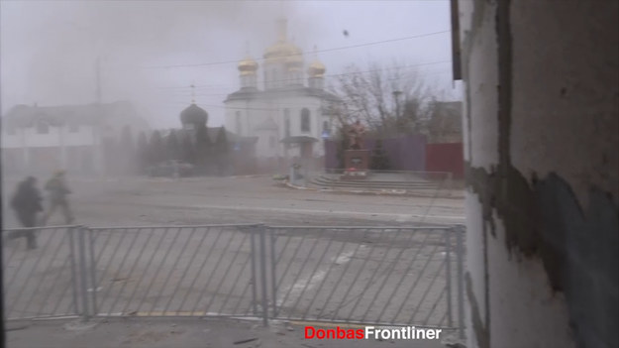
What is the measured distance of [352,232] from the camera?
5.48 metres

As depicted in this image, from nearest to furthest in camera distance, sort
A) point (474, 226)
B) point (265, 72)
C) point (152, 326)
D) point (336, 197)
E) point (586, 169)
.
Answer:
point (586, 169) < point (474, 226) < point (152, 326) < point (265, 72) < point (336, 197)

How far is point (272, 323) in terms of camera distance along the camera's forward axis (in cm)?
471

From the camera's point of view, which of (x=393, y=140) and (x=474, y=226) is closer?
(x=474, y=226)

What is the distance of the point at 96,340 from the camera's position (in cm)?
438

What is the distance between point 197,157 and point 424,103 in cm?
1496

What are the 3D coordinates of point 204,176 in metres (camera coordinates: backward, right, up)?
(-24.62, -4.40, -0.12)

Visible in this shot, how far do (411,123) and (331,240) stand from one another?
27.1 m

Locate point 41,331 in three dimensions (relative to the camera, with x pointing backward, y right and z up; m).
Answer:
(-4.62, -2.11, -1.24)

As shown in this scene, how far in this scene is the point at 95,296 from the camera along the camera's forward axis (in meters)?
4.91

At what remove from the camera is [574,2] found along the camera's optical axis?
63.8 inches

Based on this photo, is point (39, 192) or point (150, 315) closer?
point (150, 315)

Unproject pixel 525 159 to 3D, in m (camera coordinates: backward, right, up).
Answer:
(-1.86, 0.68, 0.05)

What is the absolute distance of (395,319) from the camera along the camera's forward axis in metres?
4.71

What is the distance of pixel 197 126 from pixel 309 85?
3.79 metres

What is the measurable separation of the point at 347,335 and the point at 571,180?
3.02m

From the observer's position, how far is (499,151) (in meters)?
2.04

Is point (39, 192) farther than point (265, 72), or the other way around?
point (265, 72)

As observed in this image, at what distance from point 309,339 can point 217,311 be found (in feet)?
3.43

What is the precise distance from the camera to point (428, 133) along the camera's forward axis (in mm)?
31422

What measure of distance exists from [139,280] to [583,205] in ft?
15.9

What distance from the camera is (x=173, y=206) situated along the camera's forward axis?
17000 millimetres

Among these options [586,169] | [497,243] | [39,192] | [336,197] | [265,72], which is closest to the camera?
[586,169]
